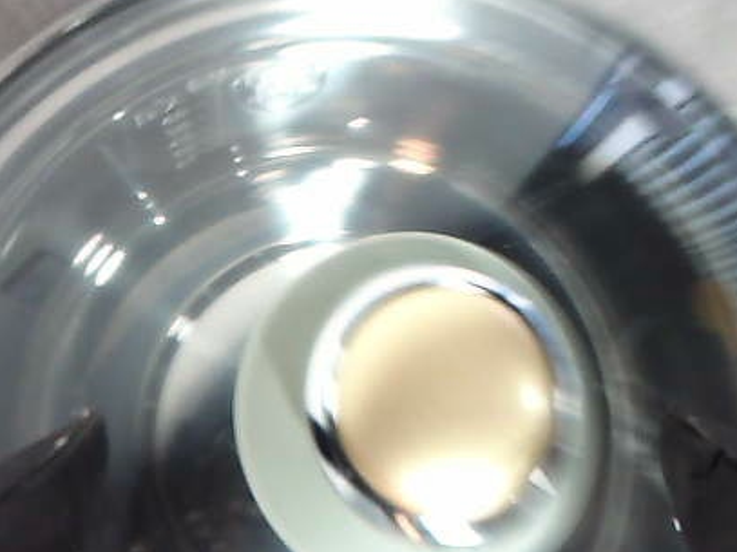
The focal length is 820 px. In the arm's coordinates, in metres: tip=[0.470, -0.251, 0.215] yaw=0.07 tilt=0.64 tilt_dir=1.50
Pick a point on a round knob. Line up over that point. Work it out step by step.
Round knob: pixel (442, 415)
Where the gripper would land: (381, 440)
Error right in the image ≈ 0.010 m
Error up in the image ≈ 0.004 m
Image right, in the arm's axes = (cos(yaw), sin(yaw)) = (cos(0.07), sin(0.07)) = (0.998, 0.070)
Image up, in the arm's axes = (-sin(yaw), cos(yaw)) = (-0.070, 0.998)
Move = error right * image right + error up * image up = 0.010 * (0.998, 0.070) + 0.004 * (-0.070, 0.998) = (0.010, 0.005) m
Target = tip + move = (0.470, -0.251) + (0.010, 0.005) = (0.480, -0.246) m
Distance to move = sqrt(0.010^2 + 0.005^2) = 0.011 m
Lined up before the move (within 0.02 m)? 0.011 < 0.02, so yes
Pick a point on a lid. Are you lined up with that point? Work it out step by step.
Lid: pixel (379, 241)
Where the gripper would land: (381, 440)
Error right in the image ≈ 0.001 m
Error up in the image ≈ 0.041 m
Image right, in the arm's axes = (cos(yaw), sin(yaw)) = (cos(0.07), sin(0.07)) = (0.998, 0.070)
Image up, in the arm's axes = (-sin(yaw), cos(yaw)) = (-0.070, 0.998)
Move = error right * image right + error up * image up = 0.001 * (0.998, 0.070) + 0.041 * (-0.070, 0.998) = (-0.002, 0.041) m
Target = tip + move = (0.470, -0.251) + (-0.002, 0.041) = (0.468, -0.210) m
Distance to move = sqrt((-0.002)^2 + 0.041^2) = 0.041 m
Lined up (within 0.02 m)? 0.041 >= 0.02, so no
